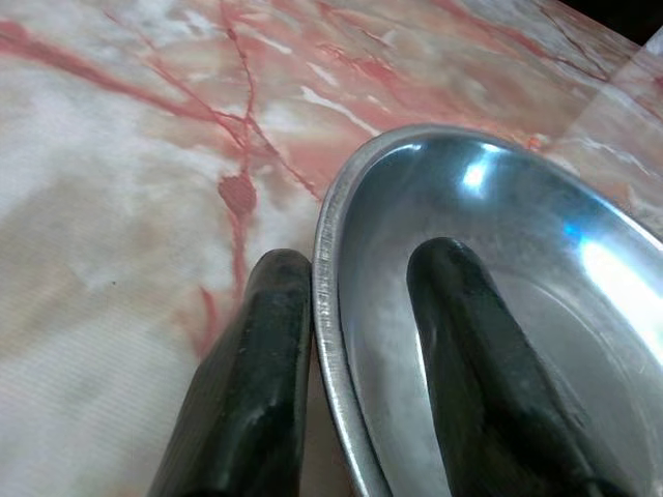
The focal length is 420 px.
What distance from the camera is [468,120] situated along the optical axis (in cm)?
27.5

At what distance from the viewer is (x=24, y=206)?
5.00 inches

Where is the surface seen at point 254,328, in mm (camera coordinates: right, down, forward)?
(-13, 13, 69)

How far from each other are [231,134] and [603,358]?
18.3 centimetres

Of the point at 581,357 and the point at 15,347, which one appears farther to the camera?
the point at 581,357

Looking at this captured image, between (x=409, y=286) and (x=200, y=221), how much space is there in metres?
0.083

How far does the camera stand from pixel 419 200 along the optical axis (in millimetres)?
166

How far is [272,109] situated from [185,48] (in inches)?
2.23

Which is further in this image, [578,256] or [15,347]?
[578,256]

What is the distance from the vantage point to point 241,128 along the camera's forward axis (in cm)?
18.7

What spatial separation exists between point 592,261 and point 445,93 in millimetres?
156

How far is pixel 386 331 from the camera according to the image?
5.40 inches

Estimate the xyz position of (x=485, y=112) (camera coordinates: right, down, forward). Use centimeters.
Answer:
(10.4, -9.7, 29.3)

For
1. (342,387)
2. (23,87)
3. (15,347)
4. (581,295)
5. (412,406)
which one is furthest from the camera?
(581,295)

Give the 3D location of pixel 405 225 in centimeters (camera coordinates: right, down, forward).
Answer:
(2.7, -1.0, 16.3)

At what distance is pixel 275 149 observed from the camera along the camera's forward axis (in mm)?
186

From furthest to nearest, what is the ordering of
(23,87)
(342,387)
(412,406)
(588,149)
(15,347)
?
(588,149), (23,87), (412,406), (15,347), (342,387)

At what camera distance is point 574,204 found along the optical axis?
0.612 feet

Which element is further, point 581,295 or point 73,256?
point 581,295

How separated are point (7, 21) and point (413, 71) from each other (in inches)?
8.91

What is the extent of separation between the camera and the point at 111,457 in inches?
3.79

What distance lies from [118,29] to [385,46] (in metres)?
0.180

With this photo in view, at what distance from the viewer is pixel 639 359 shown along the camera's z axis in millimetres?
173
